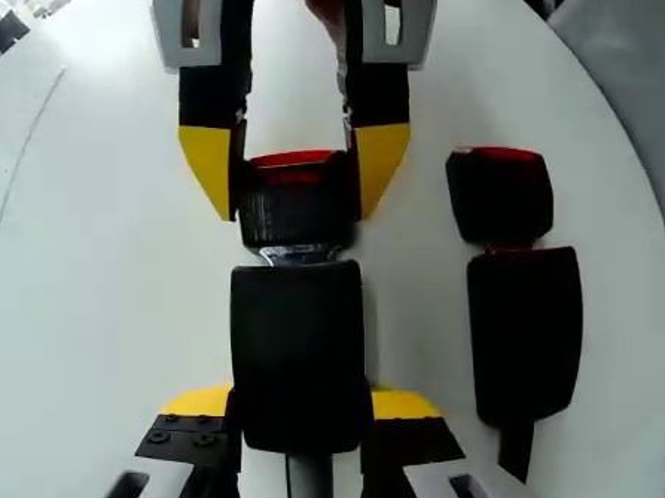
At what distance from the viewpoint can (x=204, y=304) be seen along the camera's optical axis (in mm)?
140

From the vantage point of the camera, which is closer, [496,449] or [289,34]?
[496,449]

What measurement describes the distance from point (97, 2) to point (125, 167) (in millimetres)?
478

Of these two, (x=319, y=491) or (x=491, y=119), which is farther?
(x=491, y=119)

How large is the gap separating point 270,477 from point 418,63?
180 mm

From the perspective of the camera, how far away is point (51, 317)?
137mm

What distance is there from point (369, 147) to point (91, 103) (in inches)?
10.03

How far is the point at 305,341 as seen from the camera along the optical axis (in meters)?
0.107

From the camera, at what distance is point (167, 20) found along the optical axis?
74 mm

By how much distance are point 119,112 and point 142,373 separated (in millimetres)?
193

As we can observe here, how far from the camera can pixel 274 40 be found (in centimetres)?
20.0

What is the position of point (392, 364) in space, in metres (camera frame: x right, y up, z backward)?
(0.027, -0.051, -0.130)

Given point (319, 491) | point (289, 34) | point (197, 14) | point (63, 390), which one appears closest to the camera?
point (197, 14)

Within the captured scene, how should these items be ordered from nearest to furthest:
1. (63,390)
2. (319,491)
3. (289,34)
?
(319,491) < (63,390) < (289,34)

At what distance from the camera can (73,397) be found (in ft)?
0.400

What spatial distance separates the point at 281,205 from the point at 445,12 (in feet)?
0.812

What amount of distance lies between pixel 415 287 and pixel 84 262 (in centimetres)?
18.8

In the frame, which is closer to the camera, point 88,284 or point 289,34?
point 88,284

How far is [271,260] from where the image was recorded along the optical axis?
0.130 meters

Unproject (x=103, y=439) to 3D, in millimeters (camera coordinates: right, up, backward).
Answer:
(-121, -108, -115)

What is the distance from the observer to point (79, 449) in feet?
0.365

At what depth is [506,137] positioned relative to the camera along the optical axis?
6.55 inches

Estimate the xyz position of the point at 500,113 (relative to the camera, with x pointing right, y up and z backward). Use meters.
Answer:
(0.113, 0.086, -0.172)
